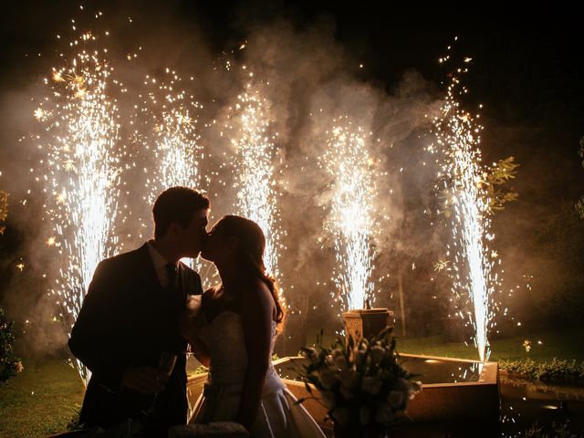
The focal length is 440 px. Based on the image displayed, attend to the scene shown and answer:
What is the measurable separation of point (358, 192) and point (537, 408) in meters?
9.52

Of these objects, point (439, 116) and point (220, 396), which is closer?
point (220, 396)

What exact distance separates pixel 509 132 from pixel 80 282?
2103 centimetres

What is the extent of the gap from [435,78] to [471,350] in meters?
11.4

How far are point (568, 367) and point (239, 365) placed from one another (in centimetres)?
1090

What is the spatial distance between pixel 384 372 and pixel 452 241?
71.7ft

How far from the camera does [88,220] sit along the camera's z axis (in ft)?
39.3

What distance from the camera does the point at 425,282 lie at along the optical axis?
1006 inches

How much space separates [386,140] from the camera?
21109 millimetres

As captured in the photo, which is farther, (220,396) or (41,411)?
(41,411)

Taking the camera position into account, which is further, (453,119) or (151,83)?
(453,119)

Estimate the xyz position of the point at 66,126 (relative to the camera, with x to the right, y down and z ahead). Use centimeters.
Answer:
(-686, -281, 1348)

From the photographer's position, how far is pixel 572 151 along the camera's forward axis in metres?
18.2

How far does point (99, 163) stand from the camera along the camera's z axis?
1239cm

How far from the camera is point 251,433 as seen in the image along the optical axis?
3203 millimetres

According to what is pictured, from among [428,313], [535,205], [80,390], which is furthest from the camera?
[428,313]

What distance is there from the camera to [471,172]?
17.3 meters

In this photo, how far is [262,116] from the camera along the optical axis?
17.9m

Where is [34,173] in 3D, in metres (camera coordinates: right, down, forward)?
(-11.04, -1.93, 19.00)

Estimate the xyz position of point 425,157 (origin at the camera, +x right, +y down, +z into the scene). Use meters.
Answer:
(6.48, -2.99, 21.52)

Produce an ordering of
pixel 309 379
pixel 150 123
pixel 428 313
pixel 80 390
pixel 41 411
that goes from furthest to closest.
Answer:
1. pixel 428 313
2. pixel 150 123
3. pixel 80 390
4. pixel 41 411
5. pixel 309 379

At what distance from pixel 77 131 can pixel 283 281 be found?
10.9m

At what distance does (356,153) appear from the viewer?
16547mm
